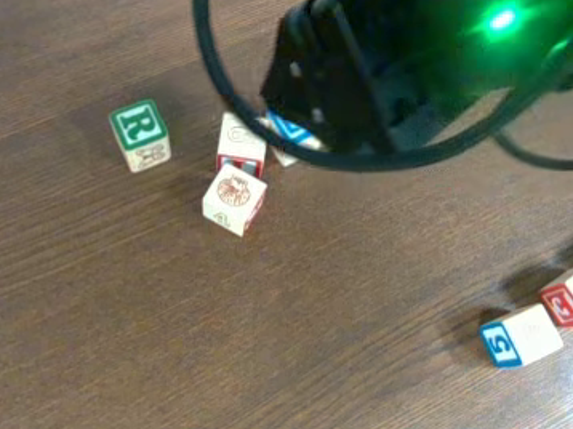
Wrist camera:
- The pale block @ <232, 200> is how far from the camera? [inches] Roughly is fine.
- 13 in.
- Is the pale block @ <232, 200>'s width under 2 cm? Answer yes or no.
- No.
